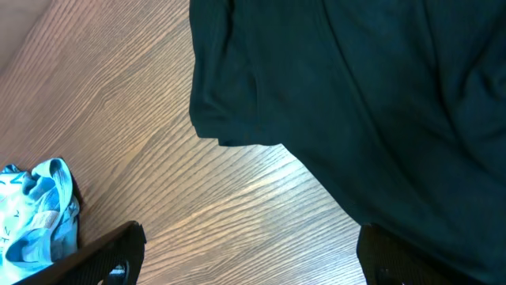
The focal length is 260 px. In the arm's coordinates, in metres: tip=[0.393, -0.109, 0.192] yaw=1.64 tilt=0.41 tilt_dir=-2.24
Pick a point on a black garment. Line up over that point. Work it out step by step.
Black garment: pixel (360, 81)
Spot straight below the gripper: (306, 148)
Error right in the image: about 0.050 m
Error up in the image: about 0.068 m
Image right, in the arm's axes = (cos(yaw), sin(yaw)) = (cos(1.64), sin(1.64)) = (-0.069, 0.998)
Image up, in the arm's axes = (-sin(yaw), cos(yaw)) = (-0.998, -0.069)
Move = error right * image right + error up * image up = 0.050 * (-0.069, 0.998) + 0.068 * (-0.998, -0.069) = (-0.071, 0.045) m
Target = tip + move = (0.393, -0.109) + (-0.071, 0.045) = (0.322, -0.064) m
Length of the move = sqrt((-0.071)^2 + 0.045^2) = 0.084 m
Lined up to begin with (within 0.02 m)? 0.084 >= 0.02, so no
